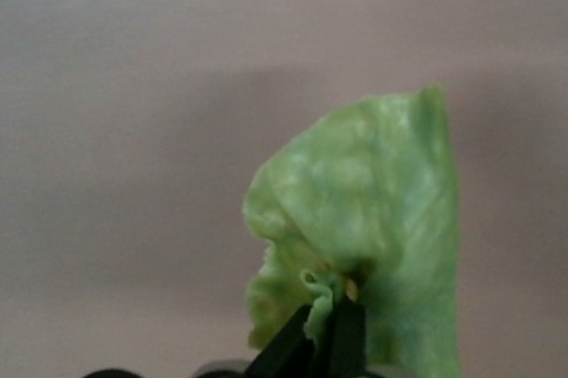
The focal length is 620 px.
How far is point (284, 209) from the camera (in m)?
0.155
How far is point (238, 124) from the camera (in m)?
0.260
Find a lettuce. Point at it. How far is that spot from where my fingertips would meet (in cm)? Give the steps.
Where the fingertips would meet: pixel (324, 357), depth ~ 16.4 cm
Lettuce: pixel (352, 206), depth ~ 15.2 cm
Forward = object depth - fingertip depth = 15.2 - 16.4 = -1.2 cm
Right of the fingertips ~ 0.8 cm
Down from the fingertips ~ -4.2 cm
Straight-line distance = sqrt(forward**2 + right**2 + down**2) = sqrt((-1.2)**2 + 0.8**2 + (-4.2)**2) = 4.4 cm
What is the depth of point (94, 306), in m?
0.284
